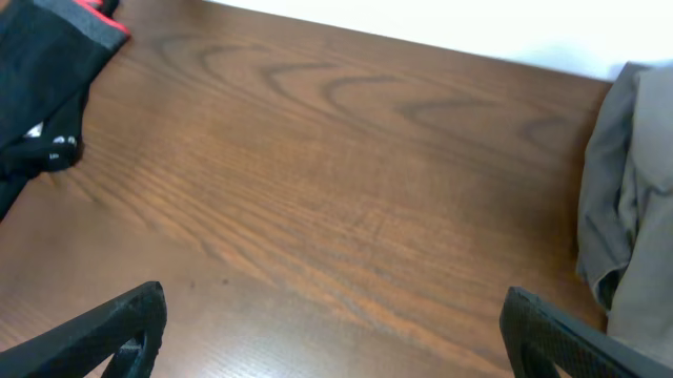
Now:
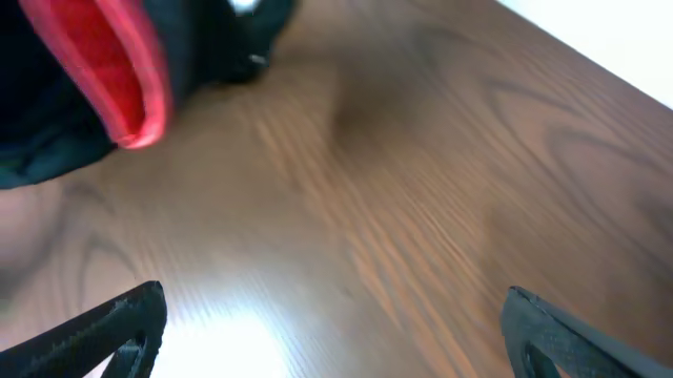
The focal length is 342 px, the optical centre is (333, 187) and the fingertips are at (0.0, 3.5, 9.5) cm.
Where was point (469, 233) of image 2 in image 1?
[301, 192]
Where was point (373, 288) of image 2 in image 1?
[244, 267]
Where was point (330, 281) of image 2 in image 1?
[209, 281]
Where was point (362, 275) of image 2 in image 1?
[230, 262]
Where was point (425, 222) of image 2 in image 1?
[261, 198]
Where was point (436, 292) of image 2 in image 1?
[291, 244]
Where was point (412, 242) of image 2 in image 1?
[258, 217]
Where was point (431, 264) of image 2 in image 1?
[279, 226]
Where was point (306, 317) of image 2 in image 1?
[203, 319]
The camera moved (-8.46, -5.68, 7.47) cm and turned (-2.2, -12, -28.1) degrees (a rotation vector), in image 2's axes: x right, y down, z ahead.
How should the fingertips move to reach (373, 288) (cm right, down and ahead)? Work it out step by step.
In image 1: (244, 267)
Lens distortion: small
With the camera's turn undone = (244, 267) rotated by (2.2, 12, 28.1) degrees = (293, 219)
Shift in x = 293 - 373 = -80 px
Pixels from centre = 293 - 333 = -40 px
Depth = (focal length * move right - pixels from centre * move ahead) / shift = (342 * (-8.46) - (-40) * 7.47) / (-80) = (-2893.32 - (-298.8)) / (-80) = -2594.52 / (-80) = 32.4 cm
Right of the camera = (x - centre x) * depth / focal length = (373 - 333) * 32.4 / 342 = 3.8 cm
Down from the camera = (y - centre y) * depth / focal length = (288 - 187) * 32.4 / 342 = 9.6 cm
Offset = (right, down, depth) - fingertips = (3.8, 9.6, 32.4) - (0.0, 3.5, 9.5) = (3.8, 6.1, 22.9) cm
Is that point where the fingertips would close? no
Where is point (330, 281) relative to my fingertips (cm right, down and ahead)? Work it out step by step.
In image 1: (209, 281)
Lens distortion: small
With the camera's turn undone = (209, 281) rotated by (2.2, 12, 28.1) degrees = (259, 214)
Shift in x = 259 - 330 = -71 px
Pixels from centre = 259 - 333 = -74 px
Depth = (focal length * move right - pixels from centre * move ahead) / shift = (342 * (-8.46) - (-74) * 7.47) / (-71) = (-2893.32 - (-552.78)) / (-71) = -2340.54 / (-71) = 33.0 cm
Right of the camera ~ -0.2 cm
Down from the camera ~ 9.2 cm
Offset = (right, down, depth) - fingertips = (-0.2, 9.2, 33.0) - (0.0, 3.5, 9.5) = (-0.2, 5.7, 23.5) cm
Is that point where the fingertips would close? no
